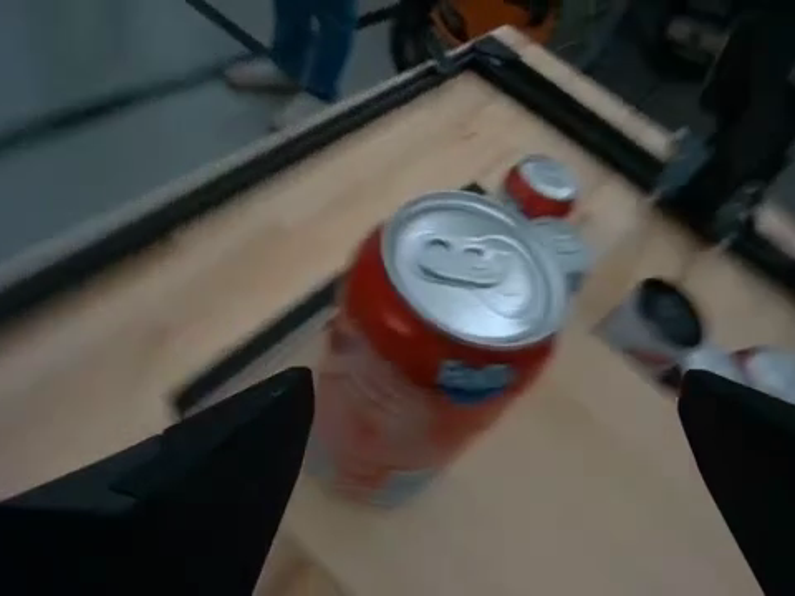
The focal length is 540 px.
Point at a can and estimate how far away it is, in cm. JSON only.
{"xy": [448, 320], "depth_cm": 13.1}
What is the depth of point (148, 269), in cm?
40.3
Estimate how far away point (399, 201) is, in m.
0.54
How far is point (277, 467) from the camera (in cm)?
9.0
